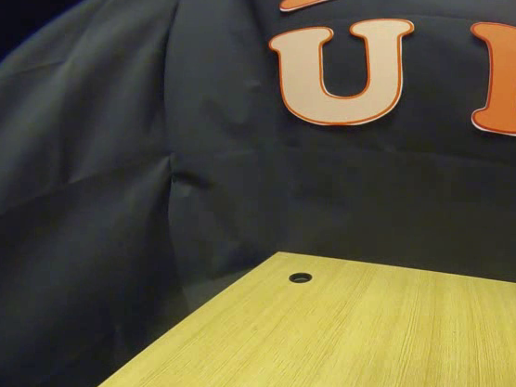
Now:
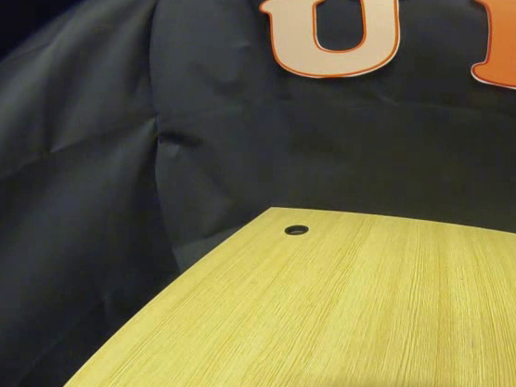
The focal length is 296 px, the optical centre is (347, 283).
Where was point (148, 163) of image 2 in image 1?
[161, 201]
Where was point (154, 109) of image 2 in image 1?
[168, 148]
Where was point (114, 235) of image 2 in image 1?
[127, 269]
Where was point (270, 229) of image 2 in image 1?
[275, 275]
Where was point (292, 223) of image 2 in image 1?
[297, 270]
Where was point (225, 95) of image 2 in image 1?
[236, 138]
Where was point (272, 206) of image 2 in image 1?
[278, 251]
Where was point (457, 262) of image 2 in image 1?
[452, 314]
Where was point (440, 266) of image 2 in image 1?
[434, 319]
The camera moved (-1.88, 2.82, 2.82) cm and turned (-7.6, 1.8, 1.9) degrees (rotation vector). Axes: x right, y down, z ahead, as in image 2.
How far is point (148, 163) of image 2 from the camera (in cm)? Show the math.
In image 1: (161, 201)
Lens distortion: too large to triangulate
Depth by eye ≈ 51.2 cm
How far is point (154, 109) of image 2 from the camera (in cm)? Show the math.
In image 1: (168, 148)
Lens distortion: too large to triangulate
Depth by eye ≈ 47.4 cm
